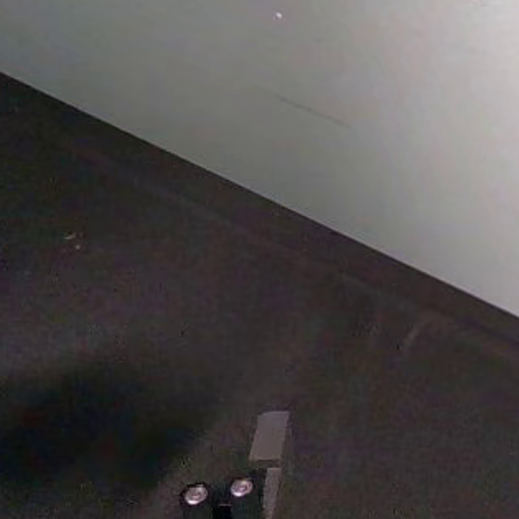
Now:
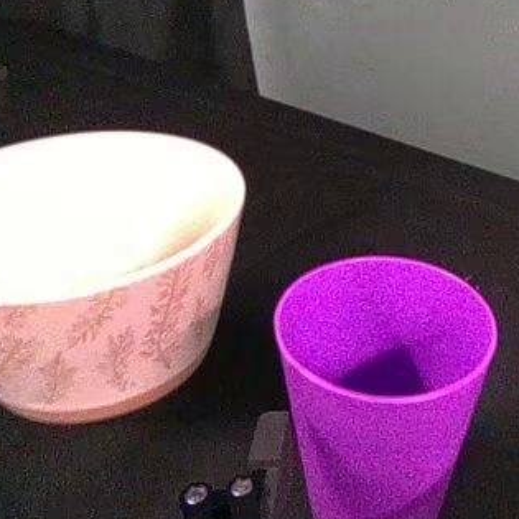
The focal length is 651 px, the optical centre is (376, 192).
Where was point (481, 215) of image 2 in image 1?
[110, 179]
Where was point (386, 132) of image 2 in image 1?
[81, 92]
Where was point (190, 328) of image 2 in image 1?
out of view
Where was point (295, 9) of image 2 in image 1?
out of view
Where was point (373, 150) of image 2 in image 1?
[12, 101]
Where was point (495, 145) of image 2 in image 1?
[191, 121]
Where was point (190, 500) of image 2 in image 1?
on the gripper
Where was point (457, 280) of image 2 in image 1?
out of view
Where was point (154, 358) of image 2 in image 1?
out of view
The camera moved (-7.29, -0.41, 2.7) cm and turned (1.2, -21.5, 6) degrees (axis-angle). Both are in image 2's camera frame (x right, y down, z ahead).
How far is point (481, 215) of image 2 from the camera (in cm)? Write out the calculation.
In image 1: (110, 179)
Lens distortion: small
Without the rotation = (110, 179) rotated by (-1.2, 21.5, -6) degrees = (368, 207)
Disparity in x = 368 − 481 = -113 px
Pixels from centre = 368 − 376 = -8 px
Depth = (focal length × move right − pixels from centre × move ahead) / disparity = (651 × (-7.29) − (-8) × 2.7) / (-113) = (-4745.79 − (-21.6)) / (-113) = -4724.19 / (-113) = 41.8 cm
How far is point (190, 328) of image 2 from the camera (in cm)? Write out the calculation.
In image 1: out of view, so can't triangulate
Estimated depth ≈ 24.8 cm
